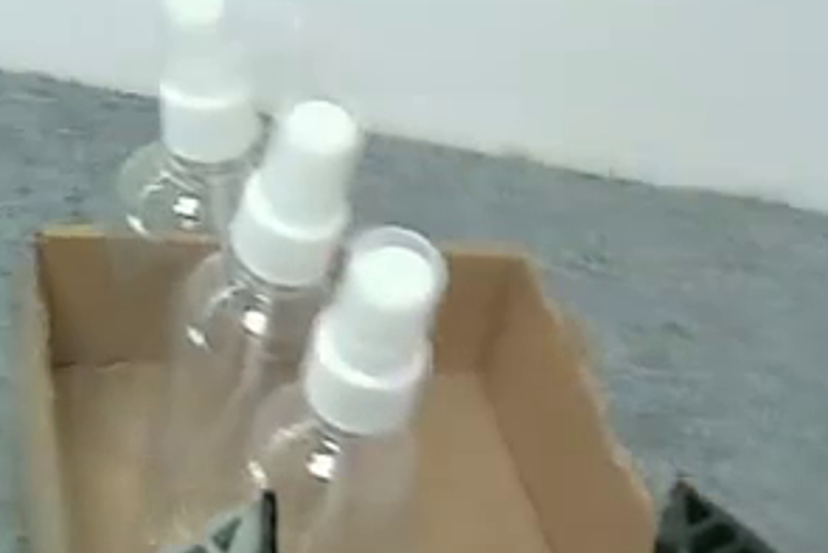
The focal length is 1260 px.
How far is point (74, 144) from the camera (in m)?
0.530
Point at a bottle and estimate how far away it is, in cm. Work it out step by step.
Position in the image: (332, 447)
Edges: (251, 445), (413, 466)
Apparent size = √((413 - 251)² + (466 - 445)²) = 163 px
Real size ≈ 3.9 cm
Depth = focal length × real size / apparent size = 1260 × 3.9 / 163 = 30.1 cm
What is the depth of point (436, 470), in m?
0.435
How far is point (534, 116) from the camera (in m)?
0.601
